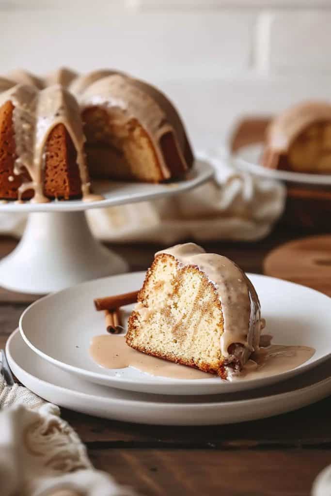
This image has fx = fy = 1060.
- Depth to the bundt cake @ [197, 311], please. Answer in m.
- The depth is 0.739 meters.
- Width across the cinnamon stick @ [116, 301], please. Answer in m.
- 0.010 meters, roughly.
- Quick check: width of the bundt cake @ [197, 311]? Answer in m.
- 0.082 meters
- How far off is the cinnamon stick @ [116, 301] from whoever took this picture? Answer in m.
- Roughly 0.827 meters.
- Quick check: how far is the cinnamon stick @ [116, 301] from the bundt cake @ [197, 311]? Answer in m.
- Somewhere around 0.107 meters.
